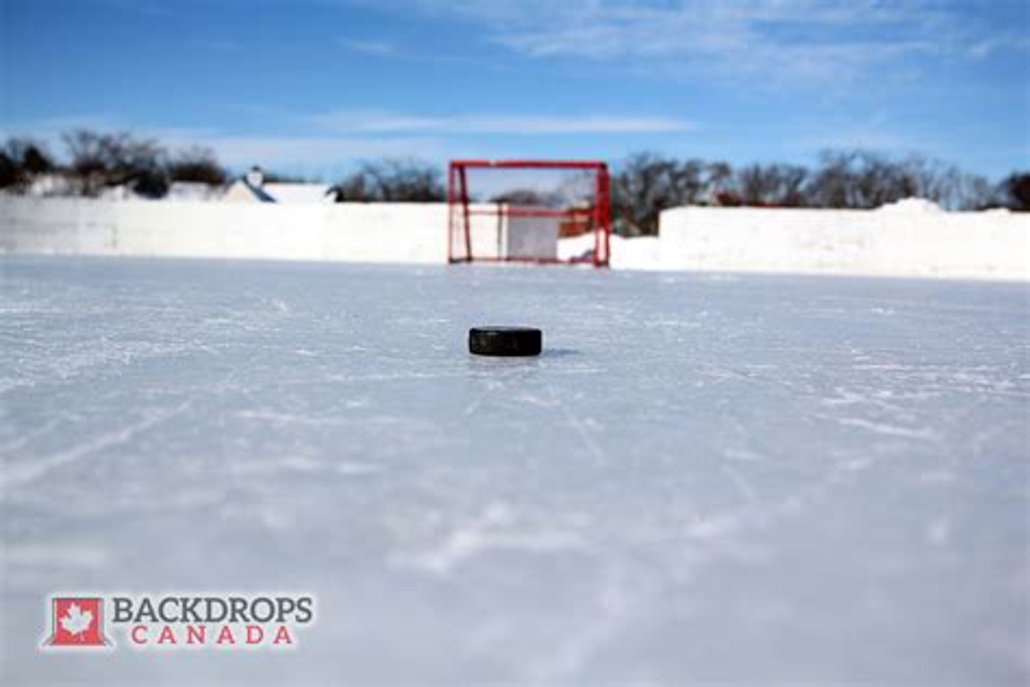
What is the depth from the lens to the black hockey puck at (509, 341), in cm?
271.1
